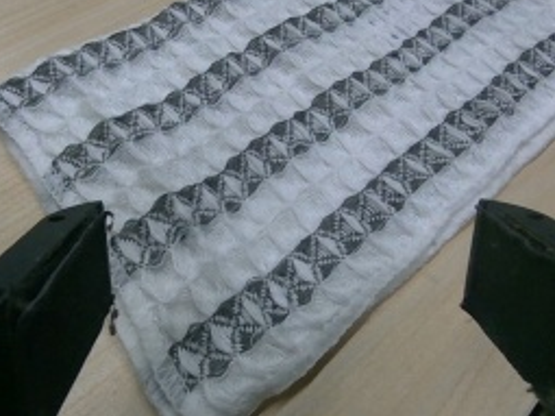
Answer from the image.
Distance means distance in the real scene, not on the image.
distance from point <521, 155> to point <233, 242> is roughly 10.9 cm
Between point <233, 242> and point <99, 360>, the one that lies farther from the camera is point <233, 242>.
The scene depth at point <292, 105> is 17.6 cm.
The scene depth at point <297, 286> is 13.9 cm.
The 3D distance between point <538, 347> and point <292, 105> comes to 12.1 cm.
